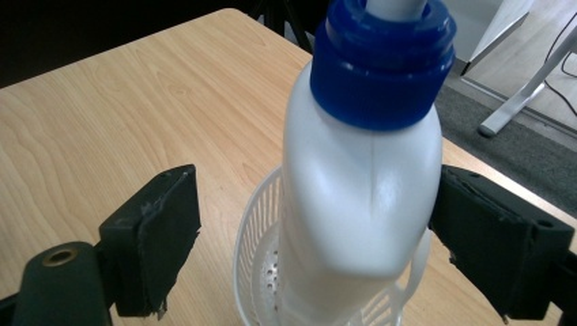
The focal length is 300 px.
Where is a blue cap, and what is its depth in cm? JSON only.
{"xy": [383, 60], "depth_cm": 6.6}
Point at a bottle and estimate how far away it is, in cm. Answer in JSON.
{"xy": [364, 140], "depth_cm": 6.7}
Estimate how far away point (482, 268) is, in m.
0.072
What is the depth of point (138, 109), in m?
0.382
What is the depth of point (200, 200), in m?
0.303
